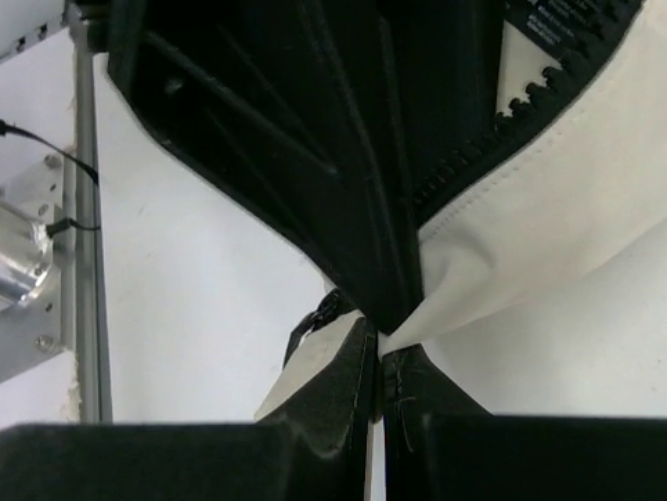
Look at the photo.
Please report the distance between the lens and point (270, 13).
10.1 cm.

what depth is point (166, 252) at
38.8 cm.

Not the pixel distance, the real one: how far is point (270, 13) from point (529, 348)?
21.7 cm.

